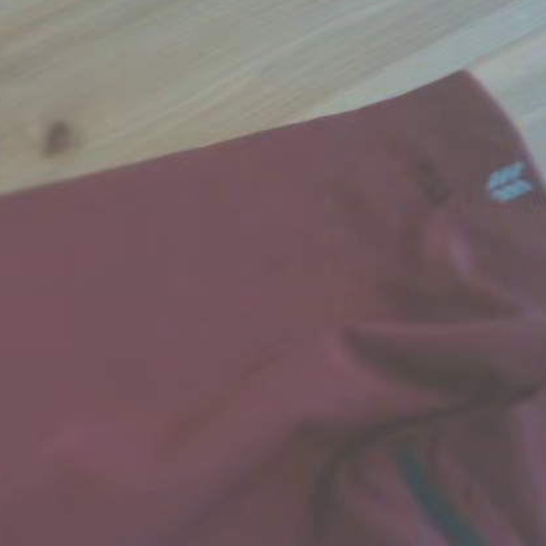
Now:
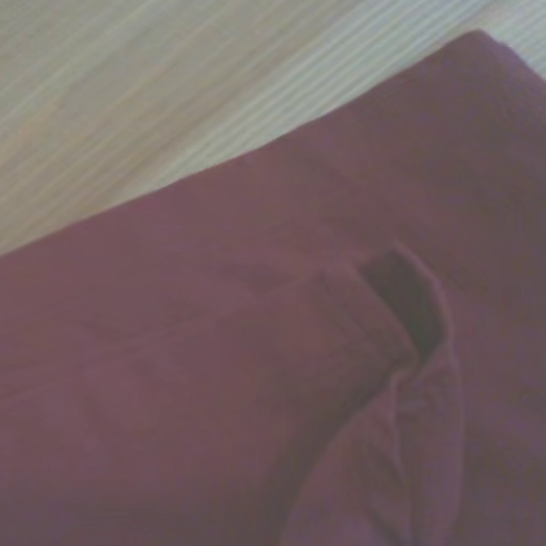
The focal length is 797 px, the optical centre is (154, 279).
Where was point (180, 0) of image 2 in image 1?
[285, 55]
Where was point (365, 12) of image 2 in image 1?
[380, 74]
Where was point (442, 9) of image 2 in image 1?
[418, 78]
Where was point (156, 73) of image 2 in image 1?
[271, 89]
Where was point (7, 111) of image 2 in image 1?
[188, 97]
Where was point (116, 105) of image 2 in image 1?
[248, 102]
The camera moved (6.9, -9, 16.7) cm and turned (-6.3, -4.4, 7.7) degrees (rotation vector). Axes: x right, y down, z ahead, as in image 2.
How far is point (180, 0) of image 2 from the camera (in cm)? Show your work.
In image 1: (285, 55)
Lens distortion: small
Without the rotation = (285, 55) rotated by (6.3, 4.4, -7.7) degrees = (316, -68)
Shift in x = 316 − 180 = 136 px
Pixels from centre = 316 − 154 = 162 px
Depth = (focal length × move right − pixels from centre × move ahead) ÷ shift = (797 × 6.9 − 162 × 16.7) ÷ 136 = (5499.3 − 2705.4) ÷ 136 = 2793.9 ÷ 136 = 20.5 cm
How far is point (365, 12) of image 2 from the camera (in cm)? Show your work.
In image 1: (380, 74)
Lens distortion: small
Without the rotation = (380, 74) rotated by (6.3, 4.4, -7.7) degrees = (420, -64)
Shift in y = -64 − 12 = -76 px
Pixels from centre = -64 − 279 = -343 px
Depth = (focal length × move down − pixels from centre × move ahead) ÷ shift = (797 × (-9) − (-343) × 16.7) ÷ (-76) = (-7173 − (-5728.1)) ÷ (-76) = -1444.9 ÷ (-76) = 19.0 cm
